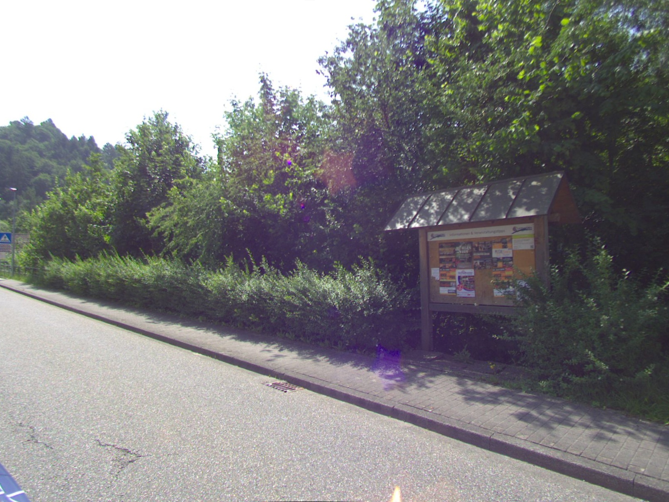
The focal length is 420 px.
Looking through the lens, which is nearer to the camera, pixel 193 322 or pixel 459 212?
pixel 459 212

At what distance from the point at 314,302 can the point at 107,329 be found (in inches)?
241

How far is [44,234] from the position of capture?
92.8ft

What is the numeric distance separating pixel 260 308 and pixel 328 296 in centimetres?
189

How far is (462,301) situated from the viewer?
6715 mm

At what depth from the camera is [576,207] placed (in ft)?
20.0

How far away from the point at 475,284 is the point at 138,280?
9.66m

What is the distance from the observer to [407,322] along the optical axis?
7034mm

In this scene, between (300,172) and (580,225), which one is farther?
(300,172)

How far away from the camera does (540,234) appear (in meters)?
5.96

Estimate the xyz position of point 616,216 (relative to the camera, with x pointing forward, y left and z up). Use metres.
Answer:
(6.78, -4.41, 0.53)

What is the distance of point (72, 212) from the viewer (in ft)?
75.0

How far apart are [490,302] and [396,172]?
350 cm

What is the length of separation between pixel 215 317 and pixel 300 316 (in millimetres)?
2848

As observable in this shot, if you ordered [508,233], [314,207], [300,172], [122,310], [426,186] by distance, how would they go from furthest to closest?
[122,310], [300,172], [314,207], [426,186], [508,233]

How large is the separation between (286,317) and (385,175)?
3.80 m

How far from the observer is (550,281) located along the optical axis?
5.88m

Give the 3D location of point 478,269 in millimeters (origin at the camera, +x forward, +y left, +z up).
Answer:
(6541, -2212, -280)

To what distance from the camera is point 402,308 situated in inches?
269

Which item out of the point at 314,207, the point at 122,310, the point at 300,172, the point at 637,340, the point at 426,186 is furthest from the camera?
the point at 122,310

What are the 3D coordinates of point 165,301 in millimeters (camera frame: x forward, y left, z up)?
(10994, 4556, -1316)

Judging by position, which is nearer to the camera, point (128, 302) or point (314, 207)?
point (314, 207)

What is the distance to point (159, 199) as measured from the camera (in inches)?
630
